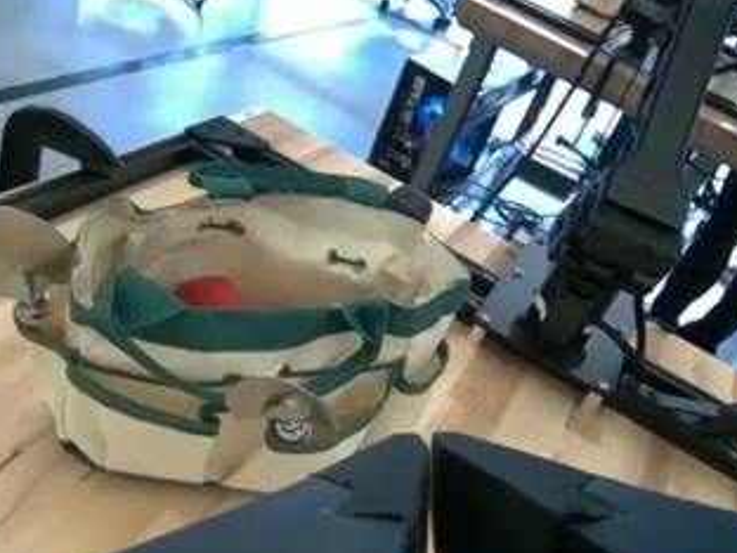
Along the camera's viewing axis, the point at [468, 329] is 649 mm out.
From where the picture was taken, the point at [95, 343] is about 328 mm away.
The estimated distance from the point at [362, 350] to the point at [700, 256] is 2017 mm.
From the camera's viewpoint, the closer of the point at [700, 256] and the point at [372, 24] is the point at [700, 256].
Measured from the camera, the point at [362, 350] is 367 mm away.
Measured point to point, the point at [95, 343] and the point at [468, 329] are 380 mm apart.
The depth gap between the point at [154, 161] and the farther point at [346, 126] is 2502 mm.
